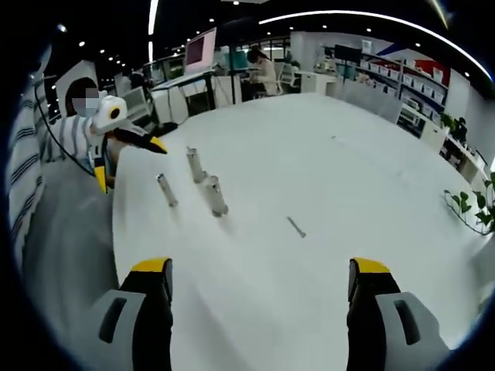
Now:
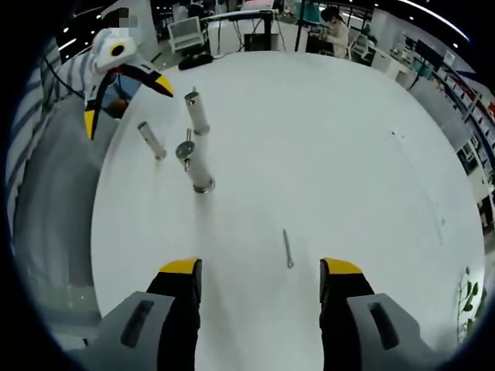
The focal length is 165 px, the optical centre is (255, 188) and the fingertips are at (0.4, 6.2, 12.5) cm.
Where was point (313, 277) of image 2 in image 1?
[325, 241]
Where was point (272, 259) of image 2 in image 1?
[288, 237]
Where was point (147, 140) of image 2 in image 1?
[164, 188]
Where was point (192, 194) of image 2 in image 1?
[214, 220]
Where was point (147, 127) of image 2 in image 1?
[164, 177]
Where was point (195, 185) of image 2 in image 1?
[215, 211]
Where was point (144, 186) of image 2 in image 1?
[168, 228]
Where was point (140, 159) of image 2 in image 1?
[154, 209]
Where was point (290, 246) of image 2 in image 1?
[297, 225]
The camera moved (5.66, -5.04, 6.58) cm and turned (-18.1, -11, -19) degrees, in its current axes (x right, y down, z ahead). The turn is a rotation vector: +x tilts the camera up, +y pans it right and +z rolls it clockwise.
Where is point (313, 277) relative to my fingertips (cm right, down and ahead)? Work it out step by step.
Same point in image 1: (325, 241)
Lens distortion: too large to triangulate
Estimated depth ≈ 13.8 cm
Right of the camera ≈ 5.7 cm
Down from the camera ≈ 8.8 cm
From the fingertips = (right, down, depth) − fingertips = (5.7, 8.8, 13.8) − (0.4, 6.2, 12.5) = (5.3, 2.6, 1.3) cm
Between the fingers? no
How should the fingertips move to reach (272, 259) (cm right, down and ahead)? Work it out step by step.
Same point in image 1: (288, 237)
Lens distortion: small
Without the rotation = (288, 237) rotated by (18.1, 11, 19) degrees = (310, 199)
Shift in y = 199 − 259 = -60 px
Pixels from centre = 199 − 188 = 11 px
Depth = (focal length × move down − pixels from centre × move ahead) ÷ shift = (165 × (-5.04) − 11 × 6.58) ÷ (-60) = (-831.6 − 72.38) ÷ (-60) = -903.98 ÷ (-60) = 15.1 cm
Right of the camera ≈ 1.7 cm
Down from the camera ≈ 7.0 cm
From the fingertips = (right, down, depth) − fingertips = (1.7, 7.0, 15.1) − (0.4, 6.2, 12.5) = (1.3, 0.8, 2.6) cm
Between the fingers? no
